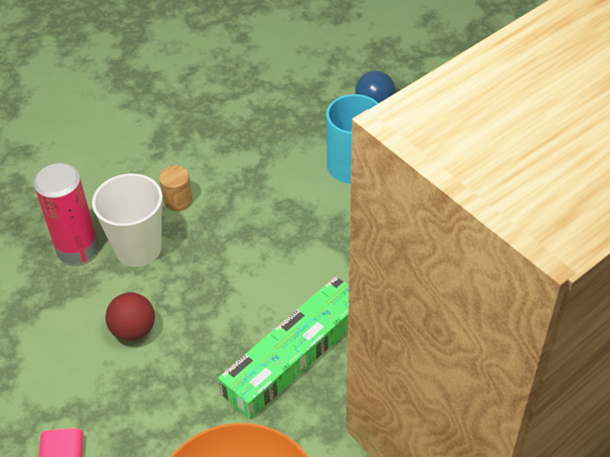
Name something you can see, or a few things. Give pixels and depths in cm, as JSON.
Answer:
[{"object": "ball", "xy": [130, 317], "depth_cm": 116.6}]

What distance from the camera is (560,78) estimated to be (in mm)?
791

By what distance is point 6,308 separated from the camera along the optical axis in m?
1.240

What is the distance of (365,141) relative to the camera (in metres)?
0.767

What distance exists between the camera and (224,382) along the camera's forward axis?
112.6 centimetres

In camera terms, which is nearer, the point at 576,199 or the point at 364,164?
the point at 576,199

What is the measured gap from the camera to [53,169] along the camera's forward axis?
1201 mm

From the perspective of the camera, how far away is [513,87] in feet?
2.576

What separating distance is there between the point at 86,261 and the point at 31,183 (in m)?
0.164

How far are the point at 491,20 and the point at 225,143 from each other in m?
0.467

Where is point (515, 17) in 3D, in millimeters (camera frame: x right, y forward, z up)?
(321, 1572, 322)

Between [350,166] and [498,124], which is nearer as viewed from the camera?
[498,124]

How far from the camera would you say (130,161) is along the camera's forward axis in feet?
4.570

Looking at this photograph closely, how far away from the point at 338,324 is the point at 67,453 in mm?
327

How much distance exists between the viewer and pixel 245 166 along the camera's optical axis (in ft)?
4.536

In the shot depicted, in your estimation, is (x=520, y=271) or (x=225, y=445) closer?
(x=520, y=271)

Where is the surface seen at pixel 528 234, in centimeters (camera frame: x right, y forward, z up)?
(14.9, 69.2, -0.4)

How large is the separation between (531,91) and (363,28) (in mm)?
808
